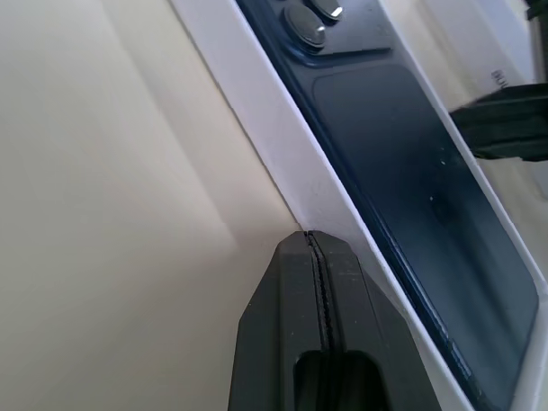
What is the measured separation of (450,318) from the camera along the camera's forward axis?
9.5 centimetres

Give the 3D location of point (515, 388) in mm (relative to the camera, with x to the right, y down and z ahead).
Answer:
(70, 54, 101)

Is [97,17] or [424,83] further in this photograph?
[424,83]

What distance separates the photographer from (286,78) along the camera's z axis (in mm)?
97

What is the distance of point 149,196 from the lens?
0.295ft

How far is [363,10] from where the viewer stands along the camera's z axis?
5.56 inches

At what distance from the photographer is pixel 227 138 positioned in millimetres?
108

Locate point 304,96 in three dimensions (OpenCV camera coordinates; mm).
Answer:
(8, -30, 97)

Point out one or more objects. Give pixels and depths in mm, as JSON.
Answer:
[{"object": "white box", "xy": [283, 164], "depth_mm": 102}]

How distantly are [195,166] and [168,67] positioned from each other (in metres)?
0.033

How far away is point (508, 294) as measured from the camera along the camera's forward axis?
124mm

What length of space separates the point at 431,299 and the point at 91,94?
0.105m

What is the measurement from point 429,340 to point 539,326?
0.079 meters

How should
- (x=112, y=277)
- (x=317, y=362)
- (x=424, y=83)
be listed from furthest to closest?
(x=424, y=83)
(x=112, y=277)
(x=317, y=362)

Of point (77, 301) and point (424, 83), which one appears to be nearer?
point (77, 301)

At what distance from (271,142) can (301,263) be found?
42 millimetres

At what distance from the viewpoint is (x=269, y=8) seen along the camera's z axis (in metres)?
0.104

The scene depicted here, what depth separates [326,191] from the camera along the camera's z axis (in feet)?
0.309
